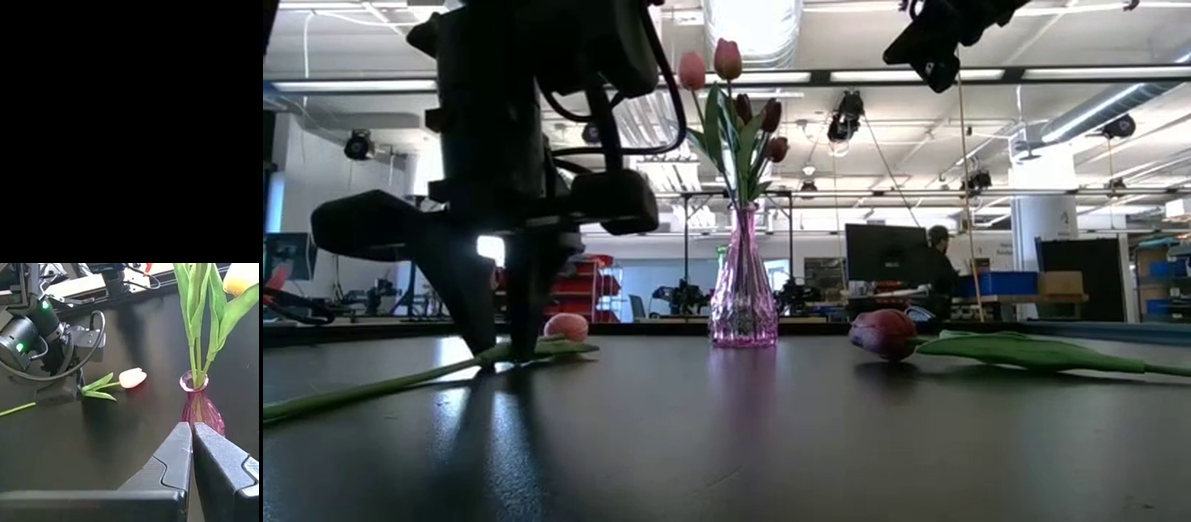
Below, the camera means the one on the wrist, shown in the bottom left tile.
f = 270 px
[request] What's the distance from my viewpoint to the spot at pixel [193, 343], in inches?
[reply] 11.1 inches
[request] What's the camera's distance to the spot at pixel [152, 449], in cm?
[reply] 44.1 centimetres
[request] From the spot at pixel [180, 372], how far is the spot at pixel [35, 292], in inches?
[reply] 11.2 inches
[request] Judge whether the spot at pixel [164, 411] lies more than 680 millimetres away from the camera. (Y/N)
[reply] N
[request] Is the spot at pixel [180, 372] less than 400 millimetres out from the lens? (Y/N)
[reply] N
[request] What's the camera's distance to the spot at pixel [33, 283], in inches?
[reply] 14.2 inches
